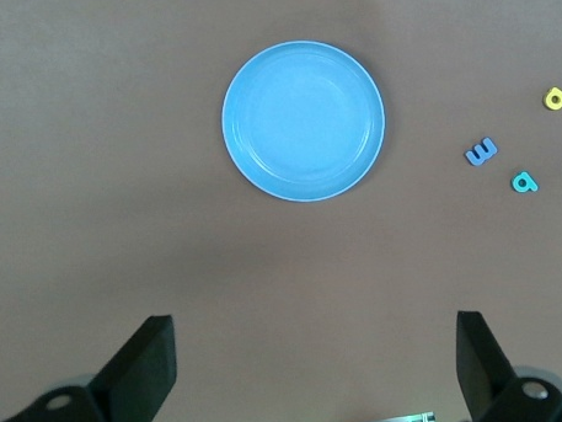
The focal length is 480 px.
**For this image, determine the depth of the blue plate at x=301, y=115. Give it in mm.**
About 597 mm

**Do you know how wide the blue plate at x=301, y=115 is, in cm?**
About 19.7 cm

